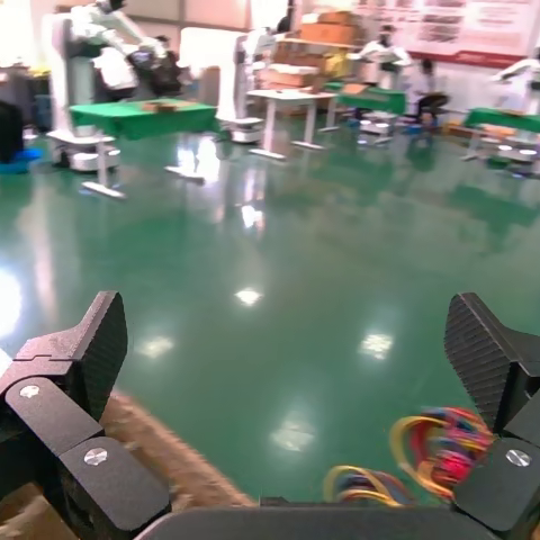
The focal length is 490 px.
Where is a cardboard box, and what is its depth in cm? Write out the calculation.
Position in the image: (321, 33)
Opposite edges: (301, 32), (360, 35)
Size in the image = √((360 - 301)² + (35 - 32)²) = 59 px
Actual size ≈ 81.9 cm
Depth = focal length · actual size / size in the image = 490 · 81.9 / 59 = 680.2 cm
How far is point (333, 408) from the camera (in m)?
1.926
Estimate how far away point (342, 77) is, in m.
7.093
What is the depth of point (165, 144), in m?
5.539
